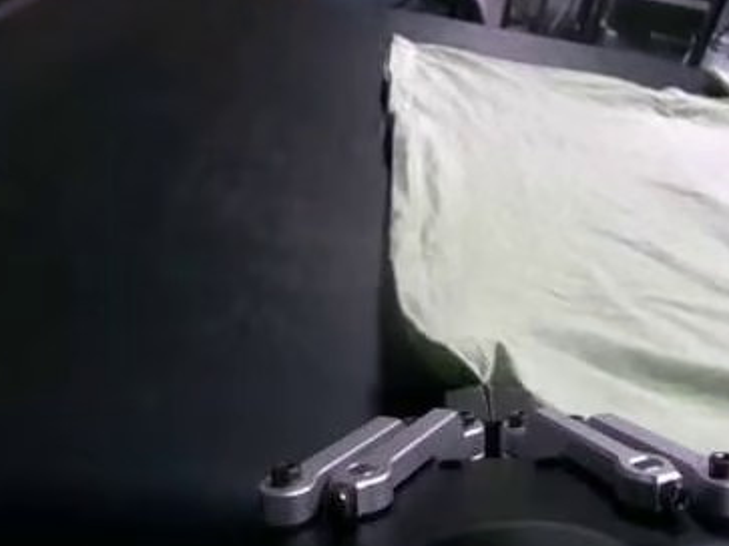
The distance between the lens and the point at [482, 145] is 17.4 in.
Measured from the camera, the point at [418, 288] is 12.0 in away.
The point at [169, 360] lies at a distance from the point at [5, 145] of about 7.3 in.
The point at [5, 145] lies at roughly 14.4 in from the camera.
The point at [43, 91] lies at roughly 16.7 in from the camera.
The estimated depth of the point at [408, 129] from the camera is 17.0 in.
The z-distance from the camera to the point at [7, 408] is 9.2 in.
